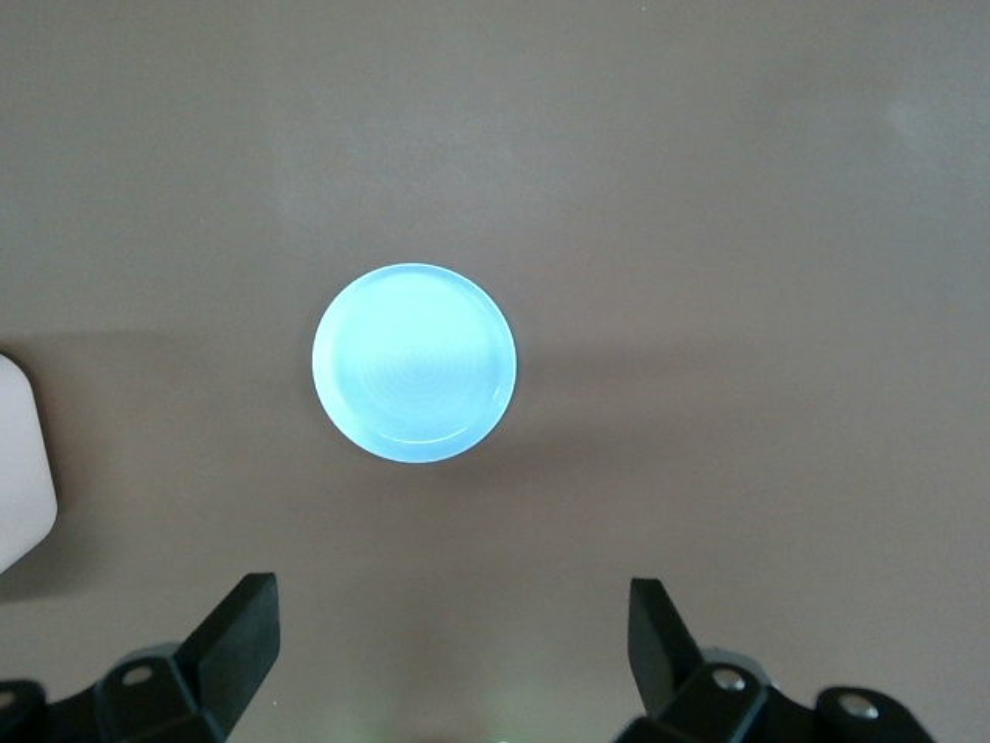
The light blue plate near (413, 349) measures 184mm across.
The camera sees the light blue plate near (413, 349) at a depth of 553mm.
